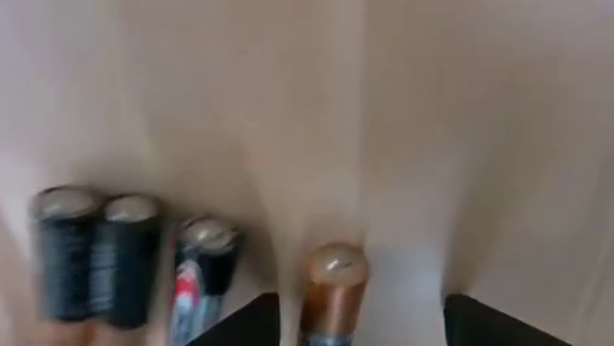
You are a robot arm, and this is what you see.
How long is the copper-topped battery @ x=336, y=261 in actual size? Give it in m. 0.021
What's the 3D distance the copper-topped battery @ x=336, y=261 to the black-and-silver battery @ x=208, y=235? Give it in m. 0.029
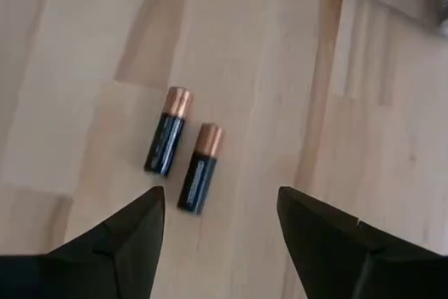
How long is the dark battery @ x=171, y=125 in actual size? Give it in m. 0.049
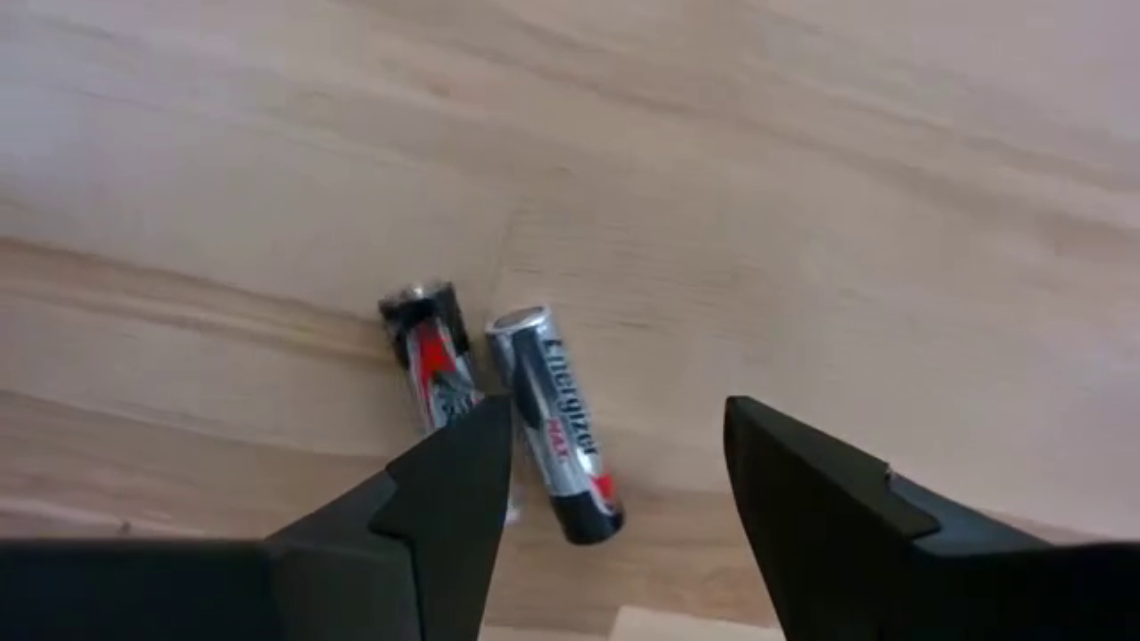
How long is the black-and-silver battery @ x=528, y=348 in actual size? Give it in m. 0.051
